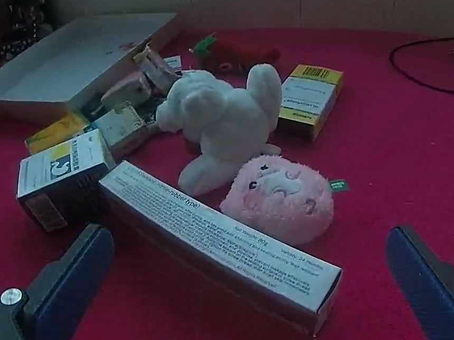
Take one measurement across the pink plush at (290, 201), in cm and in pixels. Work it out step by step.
Physical size: about 6.9 cm
Endpoints: (236, 176), (331, 221)
Apparent size = sqrt((331 - 236)^2 + (221 - 176)^2) = 105 px
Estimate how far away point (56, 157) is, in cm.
22.9
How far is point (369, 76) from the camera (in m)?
0.400
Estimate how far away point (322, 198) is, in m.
0.199
